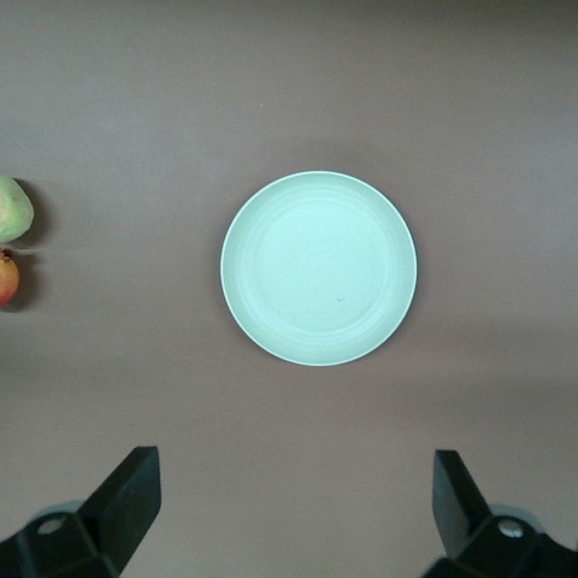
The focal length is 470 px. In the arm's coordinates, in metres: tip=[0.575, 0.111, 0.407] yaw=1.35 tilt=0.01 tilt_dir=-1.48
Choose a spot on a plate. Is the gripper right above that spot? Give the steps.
Plate: pixel (318, 267)
Spot straight below the gripper: (324, 300)
Offset right in the image ≈ -0.007 m
Offset up in the image ≈ 0.039 m
Image right, in the arm's axes = (cos(yaw), sin(yaw)) = (cos(1.35), sin(1.35)) = (0.219, 0.976)
Image up, in the arm's axes = (-sin(yaw), cos(yaw)) = (-0.976, 0.219)
Move = offset right * image right + offset up * image up = -0.007 * (0.219, 0.976) + 0.039 * (-0.976, 0.219) = (-0.040, 0.002) m
Goal = tip + move = (0.575, 0.111) + (-0.040, 0.002) = (0.535, 0.113) m
Distance to move = sqrt((-0.040)^2 + 0.002^2) = 0.040 m
Lined up (within 0.02 m)? 0.040 >= 0.02, so no
